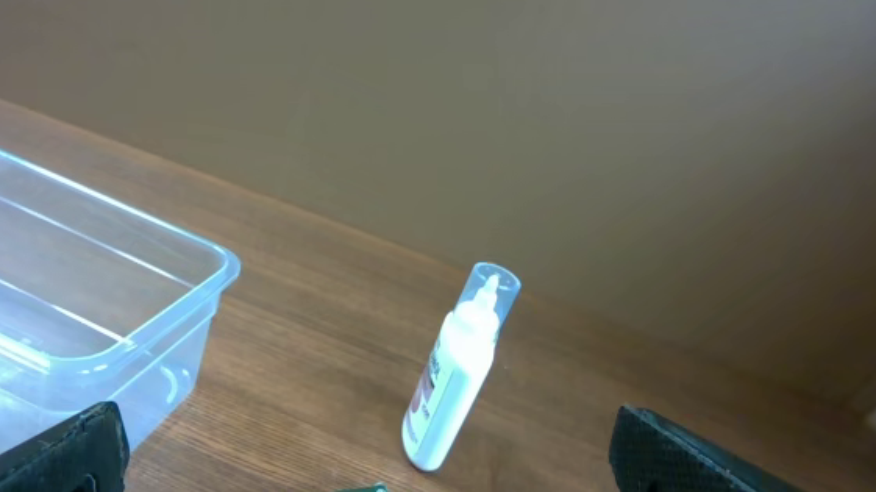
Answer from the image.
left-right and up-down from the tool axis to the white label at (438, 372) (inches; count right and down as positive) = 1.3, 5.1
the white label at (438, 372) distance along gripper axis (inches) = 7.1
